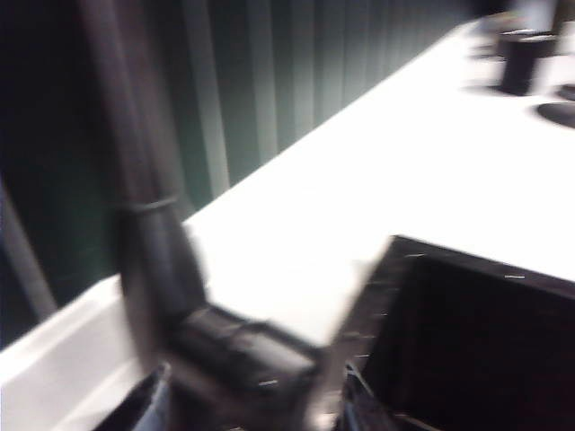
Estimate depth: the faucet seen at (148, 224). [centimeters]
That's 15 centimeters.

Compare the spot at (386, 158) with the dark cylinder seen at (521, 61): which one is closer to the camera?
It looks like the spot at (386, 158) is nearer.

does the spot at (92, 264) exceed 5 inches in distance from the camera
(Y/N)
Y

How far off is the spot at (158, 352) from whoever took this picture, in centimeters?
About 18 centimeters from the camera.

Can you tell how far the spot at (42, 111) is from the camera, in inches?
It's about 8 inches away.

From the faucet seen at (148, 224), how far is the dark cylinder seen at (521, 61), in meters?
Around 0.88 meters, point to point.

